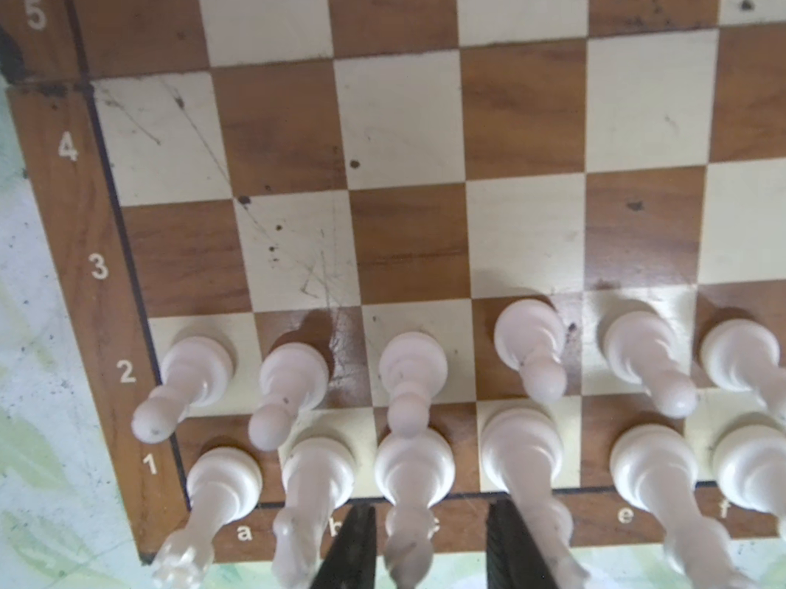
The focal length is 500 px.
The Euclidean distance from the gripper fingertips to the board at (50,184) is 4 inches.
